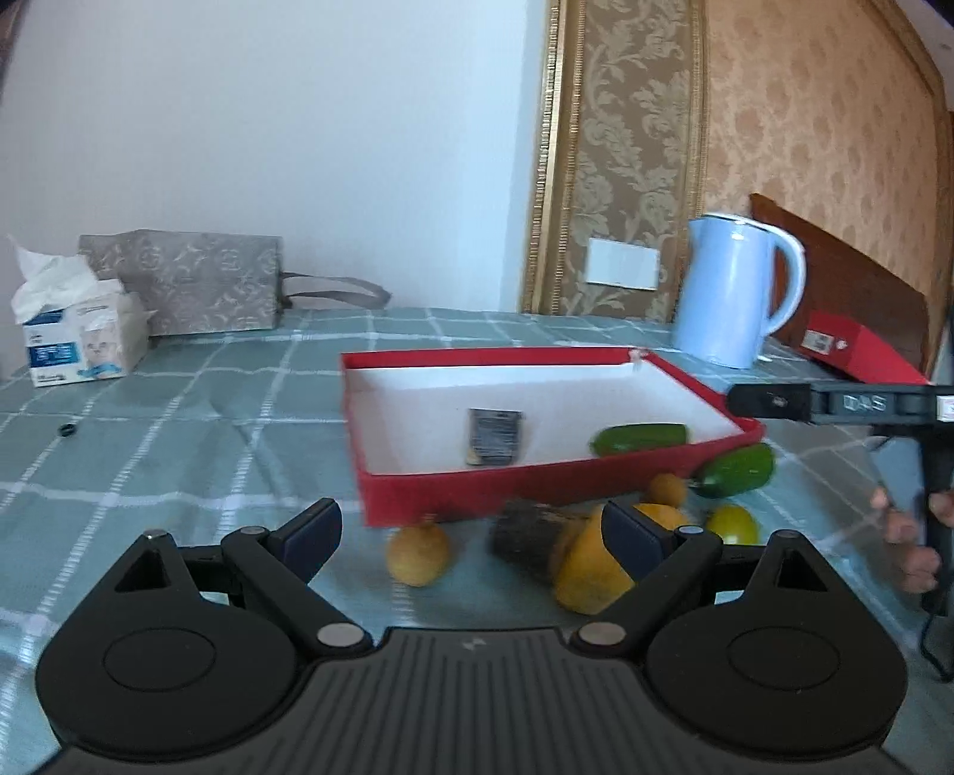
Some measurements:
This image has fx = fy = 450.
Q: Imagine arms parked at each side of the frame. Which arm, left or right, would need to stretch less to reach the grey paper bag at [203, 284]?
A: Left.
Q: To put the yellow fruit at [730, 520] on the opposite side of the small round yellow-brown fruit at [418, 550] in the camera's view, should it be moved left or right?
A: Left.
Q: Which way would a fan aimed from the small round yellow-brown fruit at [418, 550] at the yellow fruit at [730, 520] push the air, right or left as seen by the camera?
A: Right.
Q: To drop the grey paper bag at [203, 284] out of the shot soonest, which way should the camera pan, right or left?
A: Right.
